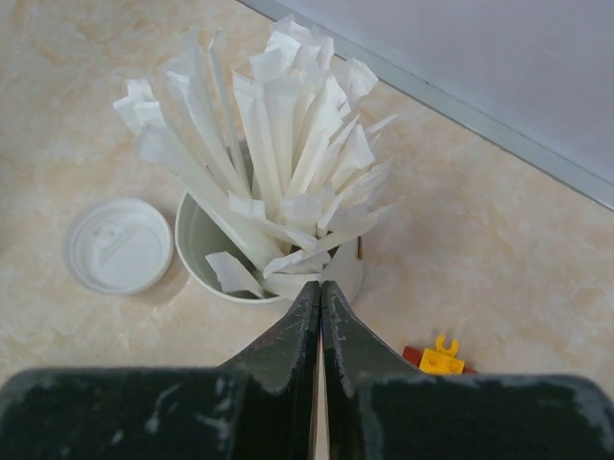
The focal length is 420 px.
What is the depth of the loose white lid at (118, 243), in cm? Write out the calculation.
Real span ≈ 9.1 cm
Edge pixels: (118, 198), (118, 294)
Span in the image = 294 - 198 = 96 px
Distance = focal length * real span / span in the image = 420 * 9.1 / 96 = 39.8 cm
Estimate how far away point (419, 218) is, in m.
0.388
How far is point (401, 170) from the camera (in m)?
0.403
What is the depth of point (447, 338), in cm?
35.4
